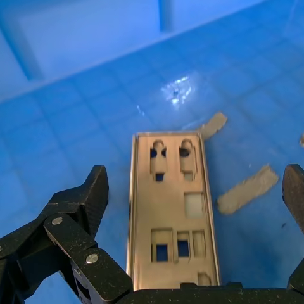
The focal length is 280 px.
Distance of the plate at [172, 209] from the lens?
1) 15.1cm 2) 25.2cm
1
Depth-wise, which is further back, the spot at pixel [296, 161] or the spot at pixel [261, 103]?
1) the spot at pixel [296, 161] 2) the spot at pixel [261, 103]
2
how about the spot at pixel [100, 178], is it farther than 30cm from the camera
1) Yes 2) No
2
